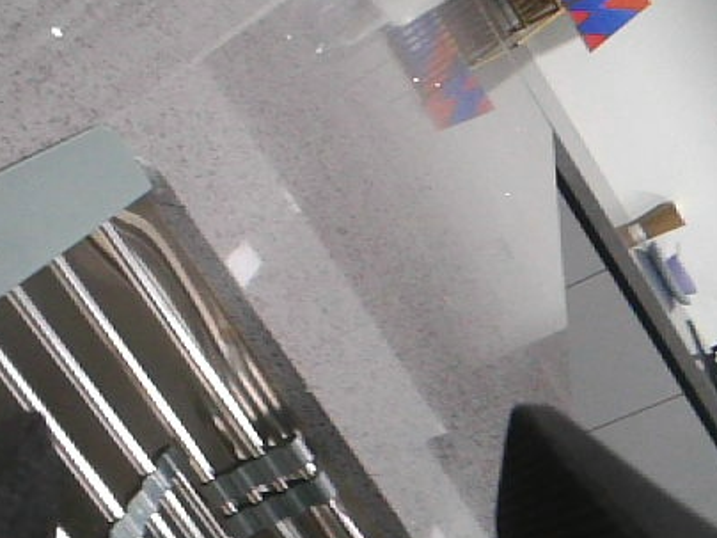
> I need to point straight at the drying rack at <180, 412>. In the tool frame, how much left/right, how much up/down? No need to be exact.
5 cm to the left, then 15 cm down.
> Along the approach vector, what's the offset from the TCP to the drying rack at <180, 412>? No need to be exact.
~27 cm.
